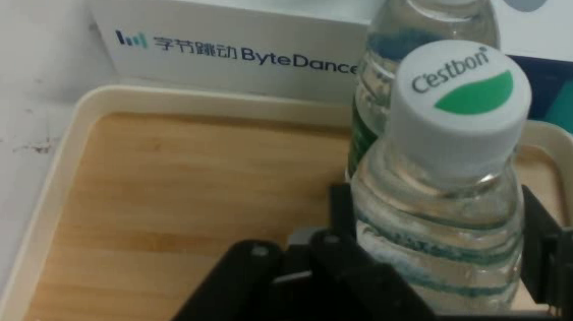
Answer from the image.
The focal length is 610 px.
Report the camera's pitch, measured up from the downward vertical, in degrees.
29
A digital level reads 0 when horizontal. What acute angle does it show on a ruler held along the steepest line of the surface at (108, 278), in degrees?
1
